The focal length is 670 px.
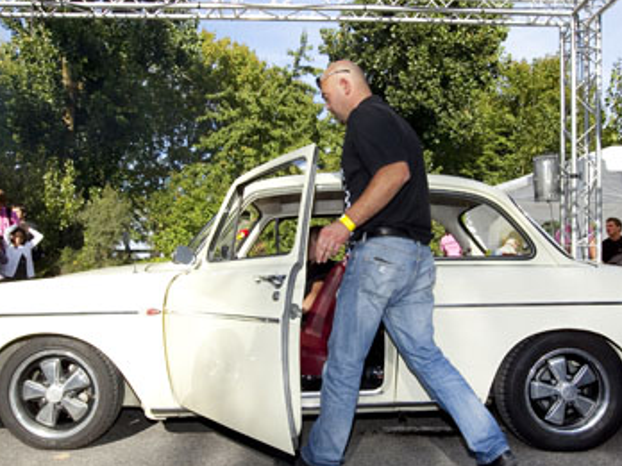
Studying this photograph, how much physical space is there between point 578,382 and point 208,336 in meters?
2.12

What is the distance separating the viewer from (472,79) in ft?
68.4

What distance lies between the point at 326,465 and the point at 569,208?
30.5 feet

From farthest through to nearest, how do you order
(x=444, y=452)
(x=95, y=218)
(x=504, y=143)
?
(x=504, y=143), (x=95, y=218), (x=444, y=452)

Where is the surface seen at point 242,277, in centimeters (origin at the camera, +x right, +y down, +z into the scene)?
(-36, 23, 347)

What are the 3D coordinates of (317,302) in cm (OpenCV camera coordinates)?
(4, 44, 418)

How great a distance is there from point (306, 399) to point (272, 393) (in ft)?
2.01

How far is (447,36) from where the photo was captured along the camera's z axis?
20.4 m

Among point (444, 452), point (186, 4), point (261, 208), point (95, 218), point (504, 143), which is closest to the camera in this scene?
point (444, 452)

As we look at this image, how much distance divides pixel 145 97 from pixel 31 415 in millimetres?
26815

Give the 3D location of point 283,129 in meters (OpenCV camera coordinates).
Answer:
(-0.86, -3.25, 21.27)

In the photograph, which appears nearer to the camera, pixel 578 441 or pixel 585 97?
pixel 578 441

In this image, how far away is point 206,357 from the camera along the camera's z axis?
3522 mm

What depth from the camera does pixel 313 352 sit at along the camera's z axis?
3.99 metres

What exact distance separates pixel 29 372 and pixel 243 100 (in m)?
18.5

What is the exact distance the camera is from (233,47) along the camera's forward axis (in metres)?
44.5

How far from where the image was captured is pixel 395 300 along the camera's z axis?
10.7 feet

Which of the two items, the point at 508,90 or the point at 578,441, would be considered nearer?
the point at 578,441

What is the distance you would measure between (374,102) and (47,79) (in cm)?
2573

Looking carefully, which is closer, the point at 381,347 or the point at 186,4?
the point at 381,347

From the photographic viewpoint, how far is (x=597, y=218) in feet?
34.6

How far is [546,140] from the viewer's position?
102 ft

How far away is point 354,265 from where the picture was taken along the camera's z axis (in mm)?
3223
